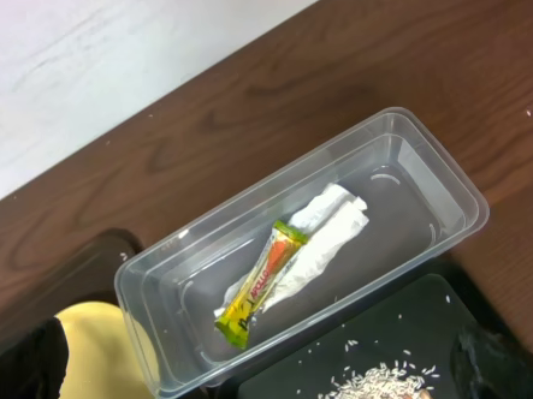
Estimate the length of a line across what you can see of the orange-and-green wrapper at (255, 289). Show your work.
Physical size ~ 13.5 cm
Edges: (227, 339), (291, 228)
Size in pixels = sqrt((291 - 227)**2 + (339 - 228)**2) = 128 px
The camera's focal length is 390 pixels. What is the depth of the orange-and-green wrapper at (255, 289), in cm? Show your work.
Distance from the camera = focal length * physical size / size in pixels = 390 * 13.5 / 128 = 41.1 cm
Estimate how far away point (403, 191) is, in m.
0.424
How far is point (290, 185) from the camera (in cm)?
41.1
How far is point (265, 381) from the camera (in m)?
0.408
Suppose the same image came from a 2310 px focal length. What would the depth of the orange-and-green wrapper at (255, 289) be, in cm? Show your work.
Distance from the camera = focal length * physical size / size in pixels = 2310 * 13.5 / 128 = 243.6 cm
